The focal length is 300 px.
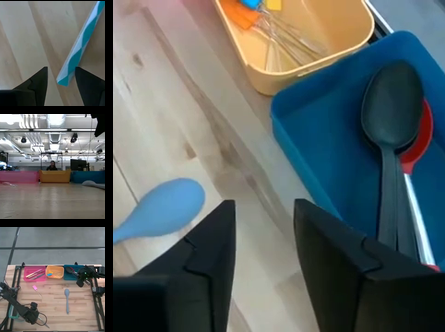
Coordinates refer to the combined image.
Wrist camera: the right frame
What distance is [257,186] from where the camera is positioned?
0.353m

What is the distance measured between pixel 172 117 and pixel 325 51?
8.42 inches

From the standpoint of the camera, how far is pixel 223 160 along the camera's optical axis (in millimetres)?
355

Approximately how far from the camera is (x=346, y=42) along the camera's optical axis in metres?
0.374

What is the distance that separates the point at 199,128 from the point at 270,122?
8.8 centimetres

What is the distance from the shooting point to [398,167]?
328 millimetres

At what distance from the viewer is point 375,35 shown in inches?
16.09

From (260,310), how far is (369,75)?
30.3 centimetres

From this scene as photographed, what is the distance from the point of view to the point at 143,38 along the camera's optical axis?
378mm

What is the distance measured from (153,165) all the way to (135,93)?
0.098m

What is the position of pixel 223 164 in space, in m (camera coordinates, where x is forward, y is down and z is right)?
(0.354, -0.002, -0.067)

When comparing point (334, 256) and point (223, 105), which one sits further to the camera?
point (223, 105)

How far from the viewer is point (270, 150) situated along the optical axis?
1.199 feet

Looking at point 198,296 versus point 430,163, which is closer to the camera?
point 198,296

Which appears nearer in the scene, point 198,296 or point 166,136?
point 198,296

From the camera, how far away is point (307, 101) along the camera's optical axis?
37.3 centimetres

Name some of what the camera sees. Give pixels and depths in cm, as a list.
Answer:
- black spoon (391, 110): 35.2 cm

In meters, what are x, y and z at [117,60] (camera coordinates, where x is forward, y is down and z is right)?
(0.366, -0.138, -0.209)
